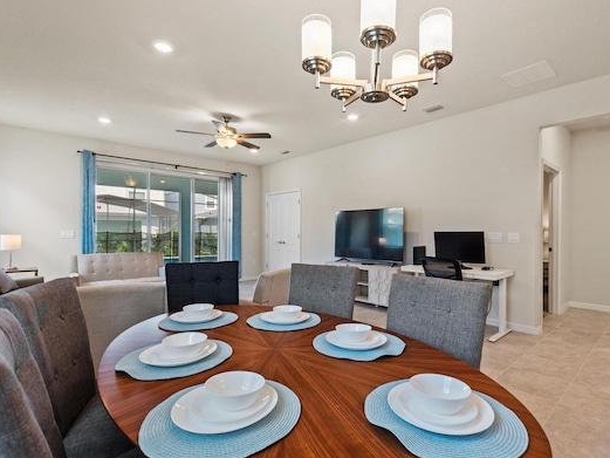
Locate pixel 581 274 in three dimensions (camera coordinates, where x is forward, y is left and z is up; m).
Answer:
(4.56, -4.33, -0.71)

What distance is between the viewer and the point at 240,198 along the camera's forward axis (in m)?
7.36

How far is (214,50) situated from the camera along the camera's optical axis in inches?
110

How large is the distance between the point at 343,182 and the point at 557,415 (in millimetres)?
4416

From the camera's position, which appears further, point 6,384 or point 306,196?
point 306,196

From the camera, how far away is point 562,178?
14.3 feet

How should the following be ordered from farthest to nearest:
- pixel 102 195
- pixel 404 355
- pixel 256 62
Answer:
pixel 102 195 → pixel 256 62 → pixel 404 355

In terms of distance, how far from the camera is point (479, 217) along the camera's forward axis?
3.87 m

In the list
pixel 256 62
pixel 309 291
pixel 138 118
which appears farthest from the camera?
pixel 138 118

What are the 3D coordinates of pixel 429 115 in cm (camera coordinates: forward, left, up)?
(413, -169, 154)

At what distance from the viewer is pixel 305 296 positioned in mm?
2158

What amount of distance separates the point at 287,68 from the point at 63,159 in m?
4.43

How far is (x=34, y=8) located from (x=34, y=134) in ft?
11.8

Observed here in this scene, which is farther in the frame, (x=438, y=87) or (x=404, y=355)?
(x=438, y=87)

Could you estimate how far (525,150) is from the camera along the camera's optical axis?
136 inches

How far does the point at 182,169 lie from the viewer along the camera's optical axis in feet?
21.8

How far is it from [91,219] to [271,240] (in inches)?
133

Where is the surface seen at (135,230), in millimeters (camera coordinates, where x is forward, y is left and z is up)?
(6207, 3155, -24)

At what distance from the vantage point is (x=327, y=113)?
417cm

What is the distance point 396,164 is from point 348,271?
131 inches

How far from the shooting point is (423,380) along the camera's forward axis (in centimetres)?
88

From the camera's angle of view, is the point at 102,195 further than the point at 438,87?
Yes

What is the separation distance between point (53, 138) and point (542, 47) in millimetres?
6622
